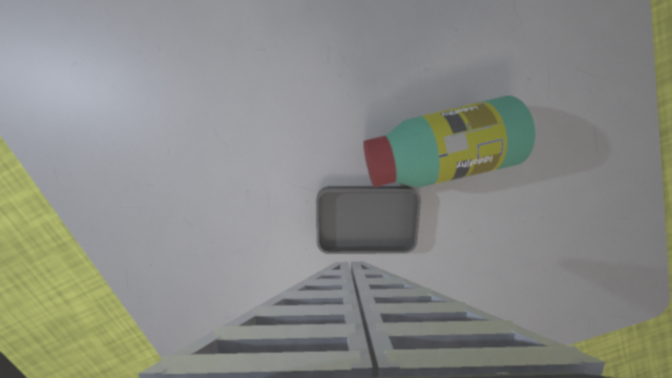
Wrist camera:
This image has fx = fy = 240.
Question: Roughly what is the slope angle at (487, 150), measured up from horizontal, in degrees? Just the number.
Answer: 11

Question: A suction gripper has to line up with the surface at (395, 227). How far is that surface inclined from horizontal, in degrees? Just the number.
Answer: 0

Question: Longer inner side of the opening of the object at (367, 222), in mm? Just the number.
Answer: 70

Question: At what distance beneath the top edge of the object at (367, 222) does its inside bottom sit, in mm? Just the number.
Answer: 8

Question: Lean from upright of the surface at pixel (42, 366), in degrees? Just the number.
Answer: 90

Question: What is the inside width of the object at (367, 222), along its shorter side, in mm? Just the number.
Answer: 46

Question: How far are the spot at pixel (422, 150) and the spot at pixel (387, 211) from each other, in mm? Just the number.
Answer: 63

